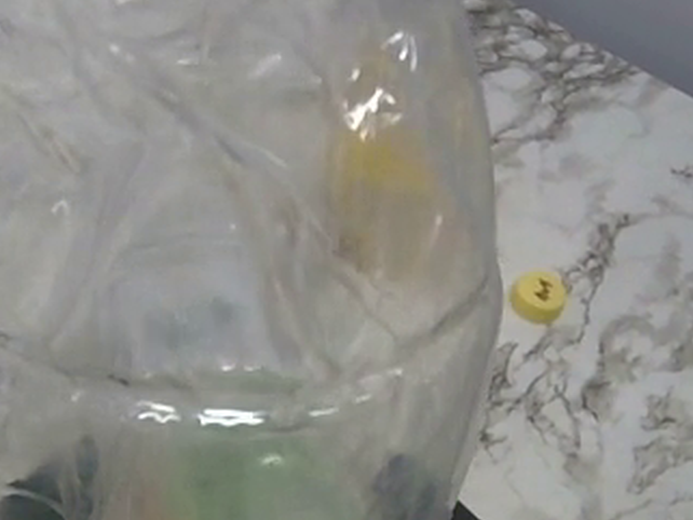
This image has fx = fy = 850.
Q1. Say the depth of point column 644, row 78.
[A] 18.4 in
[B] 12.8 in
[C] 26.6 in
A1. C

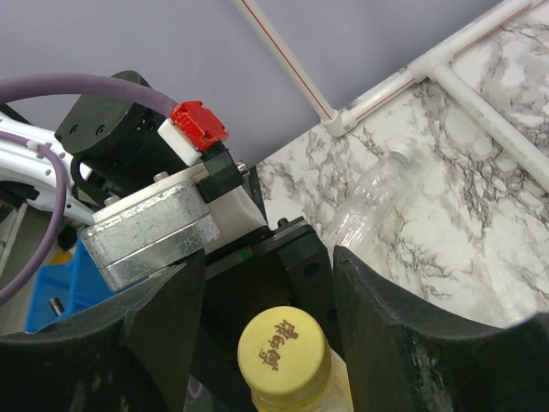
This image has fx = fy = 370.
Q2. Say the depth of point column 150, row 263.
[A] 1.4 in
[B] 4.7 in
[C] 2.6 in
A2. B

